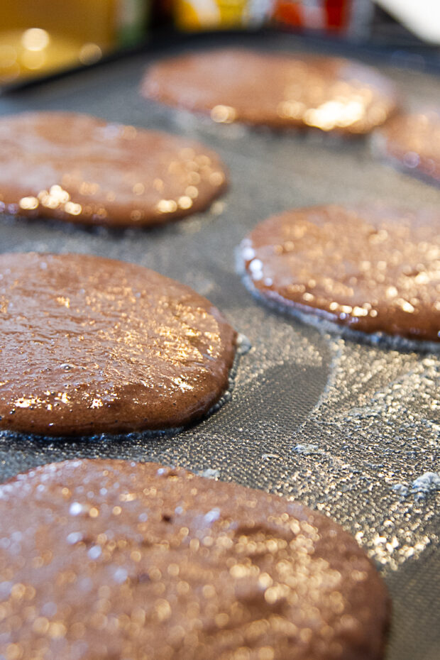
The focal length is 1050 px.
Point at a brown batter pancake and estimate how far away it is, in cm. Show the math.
Location: (274, 89)
Edges: (146, 77), (395, 100)
Size in the image = √((395 - 146)² + (100 - 77)²) = 250 px
Physical size ≈ 9.0 cm
Distance from the camera = focal length · physical size / size in the image = 1050 · 9.0 / 250 = 37.8 cm
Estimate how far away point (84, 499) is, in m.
0.23
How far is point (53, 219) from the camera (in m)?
0.30
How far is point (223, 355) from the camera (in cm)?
26.6
